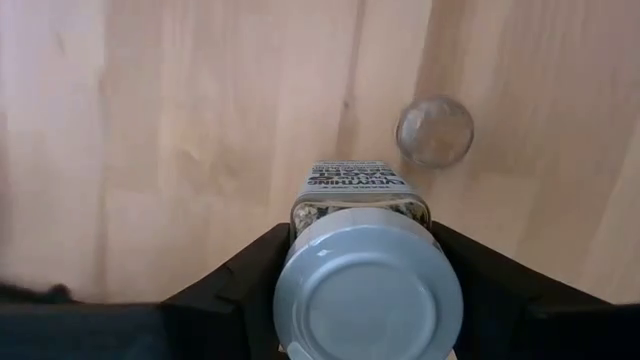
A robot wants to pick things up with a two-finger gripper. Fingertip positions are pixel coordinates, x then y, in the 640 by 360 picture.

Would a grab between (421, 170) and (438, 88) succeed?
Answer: Yes

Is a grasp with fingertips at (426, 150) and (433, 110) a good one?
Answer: No

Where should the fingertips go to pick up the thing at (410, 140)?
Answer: [[411, 176], [447, 81]]

